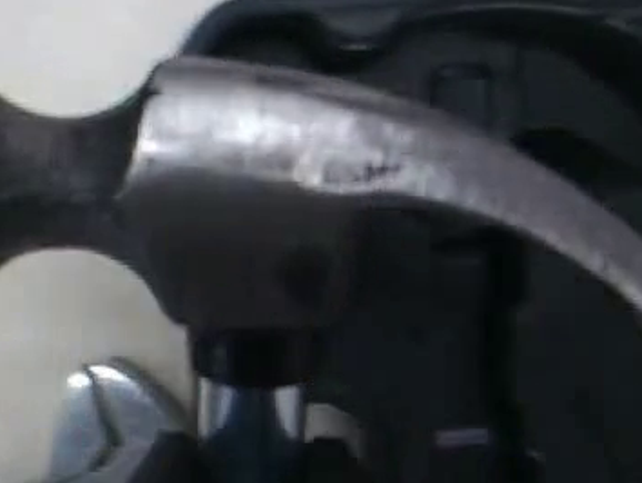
* **z offset the spot at pixel (162, 354) from the spot at pixel (202, 247):** 0.126 meters
* **z offset the spot at pixel (142, 71) from the spot at pixel (42, 131):** 0.122 meters
* **distance from camera to the spot at pixel (285, 442):** 0.108 meters
* **the spot at pixel (285, 442) distance from the spot at pixel (142, 71):** 0.134 meters
* **dist the spot at pixel (443, 146) to the spot at pixel (22, 118):** 0.046 meters
* **the spot at pixel (202, 247) to the spot at pixel (162, 354) straight line:** 0.132 meters
